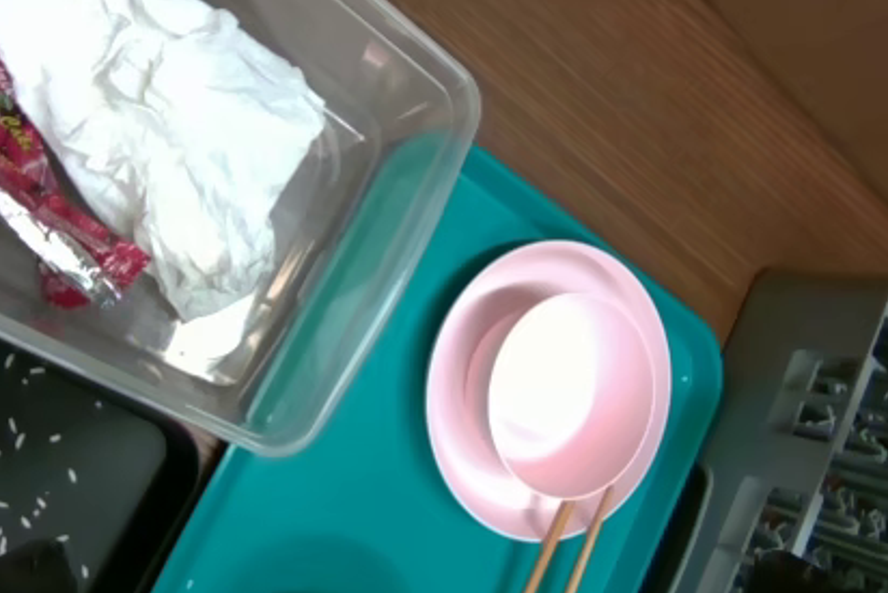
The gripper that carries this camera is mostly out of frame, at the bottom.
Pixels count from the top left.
Along the direction of approach, how far does the teal tray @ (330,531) lie ahead of the tips?

235 mm or so.

How far do the fingertips need to slide left or right to match up with the teal tray?

Just about 46 mm left.

How far is the pink plate @ (550,270) laterally from where the fingertips are?

85 mm right, more or less.

From the fingertips, how far forward (along the gripper axis) is the pink plate @ (550,270)?

Looks like 336 mm.

